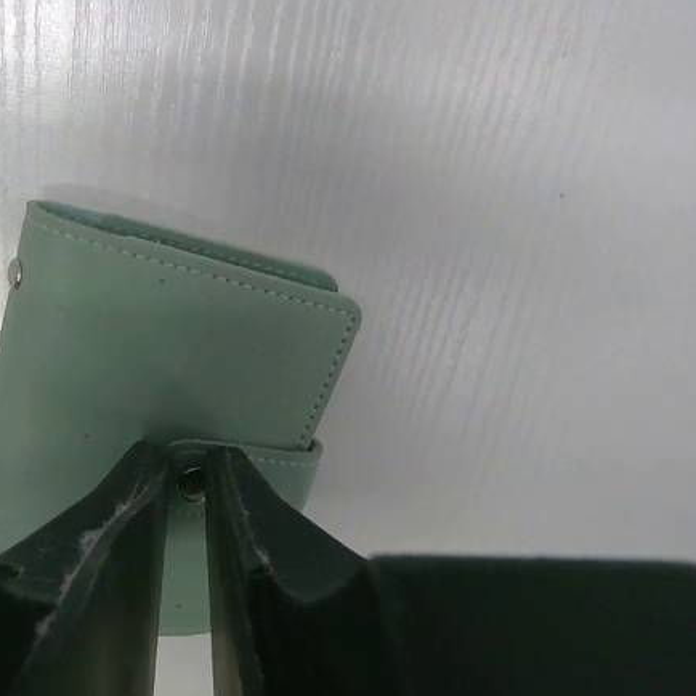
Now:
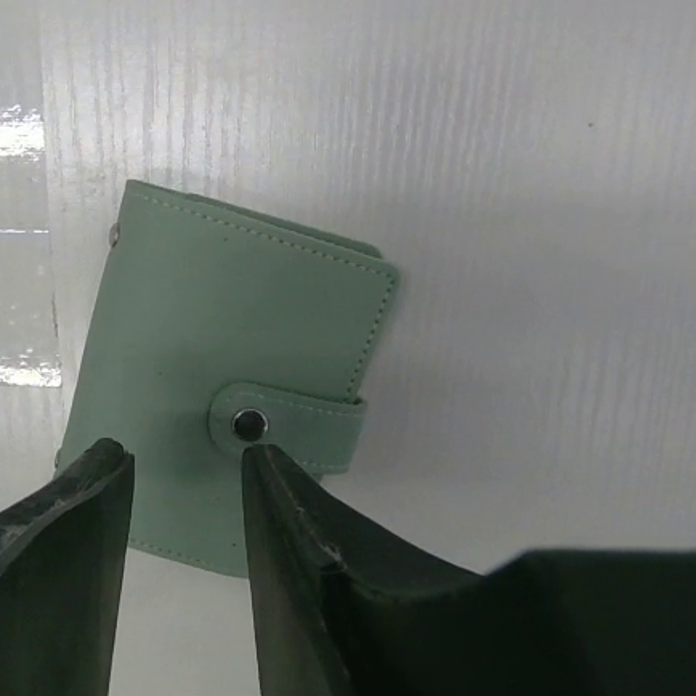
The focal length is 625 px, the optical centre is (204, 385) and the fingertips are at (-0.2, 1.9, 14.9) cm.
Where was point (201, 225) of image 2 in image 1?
[129, 264]
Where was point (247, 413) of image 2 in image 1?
[192, 473]
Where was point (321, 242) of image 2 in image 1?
[273, 279]
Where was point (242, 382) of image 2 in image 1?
[184, 439]
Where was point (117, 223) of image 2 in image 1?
[19, 259]
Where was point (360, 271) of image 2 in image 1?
[317, 310]
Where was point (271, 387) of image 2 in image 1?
[218, 441]
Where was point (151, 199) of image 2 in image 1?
[64, 234]
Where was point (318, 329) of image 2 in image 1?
[264, 378]
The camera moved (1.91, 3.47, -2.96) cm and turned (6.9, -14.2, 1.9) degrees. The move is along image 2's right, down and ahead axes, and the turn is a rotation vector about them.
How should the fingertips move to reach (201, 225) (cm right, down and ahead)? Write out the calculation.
Match in image 1: (129, 264)
Lens distortion: small
Corrected for the turn = (129, 264) rotated by (-6.9, 14.2, -1.9) degrees = (282, 341)
Parallax in y = 341 - 225 = 116 px
Pixels from centre = 341 - 385 = -44 px
Depth = (focal length * move down - pixels from centre * move ahead) / parallax = (625 * 3.47 - (-44) * (-2.96)) / 116 = (2168.75 - 130.24) / 116 = 2038.51 / 116 = 17.6 cm
Right of the camera = (x - centre x) * depth / focal length = (201 - 204) * 17.6 / 625 = -0.1 cm
Down from the camera = (y - centre y) * depth / focal length = (225 - 385) * 17.6 / 625 = -4.5 cm
Offset = (right, down, depth) - fingertips = (-0.1, -4.5, 17.6) - (-0.2, 1.9, 14.9) = (0.1, -6.4, 2.7) cm
Between the fingers? no
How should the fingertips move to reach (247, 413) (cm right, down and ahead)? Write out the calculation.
Match in image 1: (192, 473)
Lens distortion: small
Corrected for the turn = (192, 473) rotated by (-6.9, 14.2, -1.9) degrees = (356, 553)
Parallax in y = 553 - 413 = 140 px
Pixels from centre = 553 - 385 = 168 px
Depth = (focal length * move down - pixels from centre * move ahead) / parallax = (625 * 3.47 - 168 * (-2.96)) / 140 = (2168.75 - (-497.28)) / 140 = 2666.03 / 140 = 19.0 cm
Right of the camera = (x - centre x) * depth / focal length = (247 - 204) * 19.0 / 625 = 1.3 cm
Down from the camera = (y - centre y) * depth / focal length = (413 - 385) * 19.0 / 625 = 0.9 cm
Offset = (right, down, depth) - fingertips = (1.3, 0.9, 19.0) - (-0.2, 1.9, 14.9) = (1.5, -1.0, 4.1) cm
Between the fingers? no
